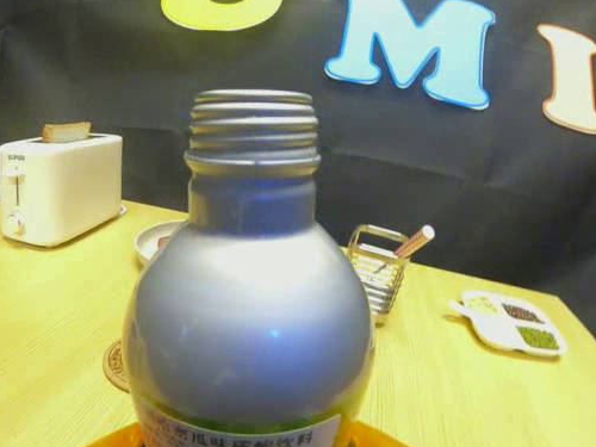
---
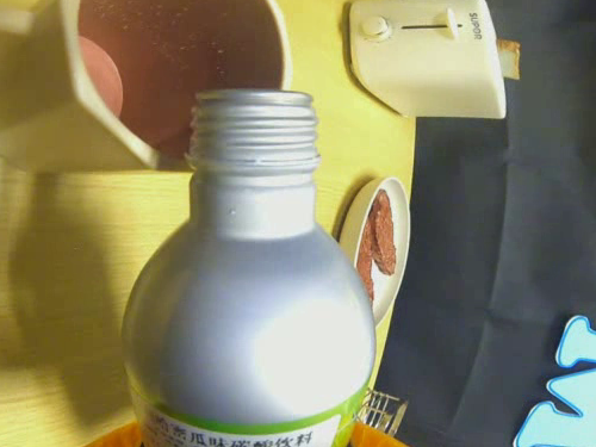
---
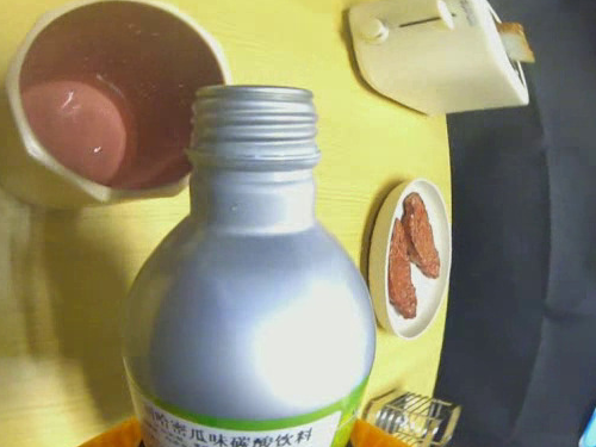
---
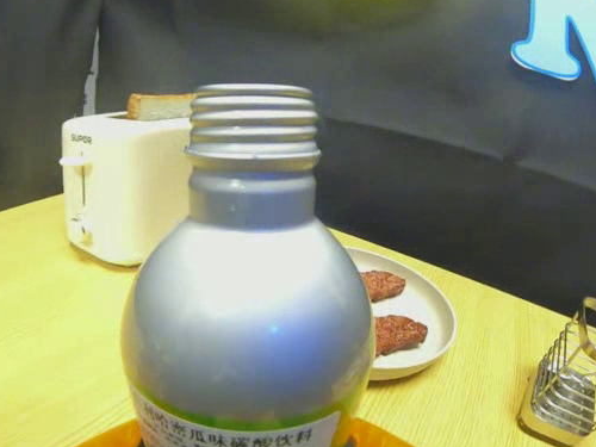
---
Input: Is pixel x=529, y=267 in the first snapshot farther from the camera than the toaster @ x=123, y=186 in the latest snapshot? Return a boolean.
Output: True
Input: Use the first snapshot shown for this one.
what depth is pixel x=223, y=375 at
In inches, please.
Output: 2.7 inches
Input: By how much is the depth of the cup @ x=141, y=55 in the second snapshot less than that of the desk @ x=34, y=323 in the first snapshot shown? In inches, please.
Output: 5.4 inches
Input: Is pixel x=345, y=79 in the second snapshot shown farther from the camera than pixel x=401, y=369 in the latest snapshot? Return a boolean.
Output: True
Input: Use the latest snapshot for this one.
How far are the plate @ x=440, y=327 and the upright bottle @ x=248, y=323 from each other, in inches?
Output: 11.3 inches
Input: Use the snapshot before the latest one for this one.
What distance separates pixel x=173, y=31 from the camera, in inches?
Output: 5.8 inches
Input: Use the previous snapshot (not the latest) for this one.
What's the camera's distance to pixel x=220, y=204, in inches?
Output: 3.1 inches
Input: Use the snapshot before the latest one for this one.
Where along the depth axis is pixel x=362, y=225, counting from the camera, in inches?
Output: 16.0 inches
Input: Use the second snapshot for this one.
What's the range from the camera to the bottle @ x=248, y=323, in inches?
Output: 2.8 inches
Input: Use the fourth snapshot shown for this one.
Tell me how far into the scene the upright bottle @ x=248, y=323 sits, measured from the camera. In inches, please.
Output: 2.8 inches
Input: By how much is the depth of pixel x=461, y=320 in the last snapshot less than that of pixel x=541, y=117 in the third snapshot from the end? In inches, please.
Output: 9.9 inches
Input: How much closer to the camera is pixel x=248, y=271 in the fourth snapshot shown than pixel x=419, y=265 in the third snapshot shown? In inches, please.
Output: 15.4 inches
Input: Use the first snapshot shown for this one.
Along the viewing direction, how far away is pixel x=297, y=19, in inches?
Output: 26.9 inches
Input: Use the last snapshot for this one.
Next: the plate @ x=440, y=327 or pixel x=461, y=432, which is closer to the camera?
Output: Pixel x=461, y=432
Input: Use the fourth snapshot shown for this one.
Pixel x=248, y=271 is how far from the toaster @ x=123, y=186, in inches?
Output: 13.1 inches
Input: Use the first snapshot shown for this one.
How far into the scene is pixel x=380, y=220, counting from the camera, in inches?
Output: 29.1 inches
